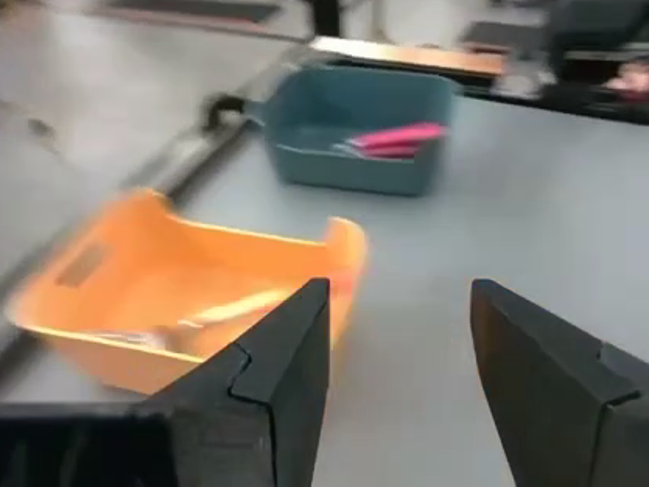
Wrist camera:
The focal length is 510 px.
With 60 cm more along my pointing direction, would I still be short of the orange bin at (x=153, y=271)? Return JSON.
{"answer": false}
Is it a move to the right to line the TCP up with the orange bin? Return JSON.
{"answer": false}
